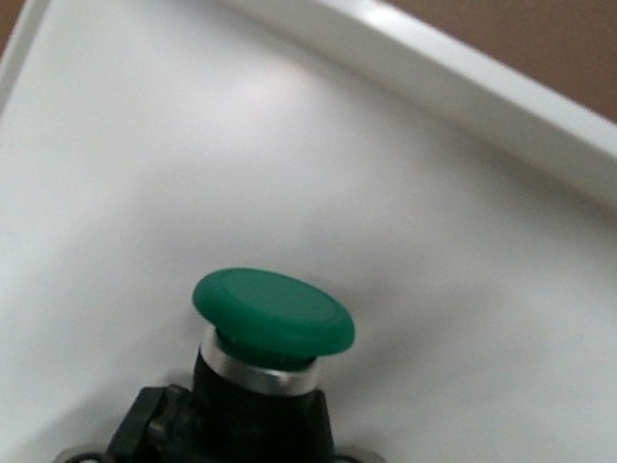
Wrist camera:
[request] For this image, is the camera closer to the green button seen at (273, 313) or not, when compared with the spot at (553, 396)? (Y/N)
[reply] Y
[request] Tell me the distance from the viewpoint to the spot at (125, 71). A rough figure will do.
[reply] 16 cm
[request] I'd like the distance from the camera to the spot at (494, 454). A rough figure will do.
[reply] 17 cm
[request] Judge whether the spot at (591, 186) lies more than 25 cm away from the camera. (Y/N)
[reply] N
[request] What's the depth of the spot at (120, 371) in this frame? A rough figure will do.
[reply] 18 cm
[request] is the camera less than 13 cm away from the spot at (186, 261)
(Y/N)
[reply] N
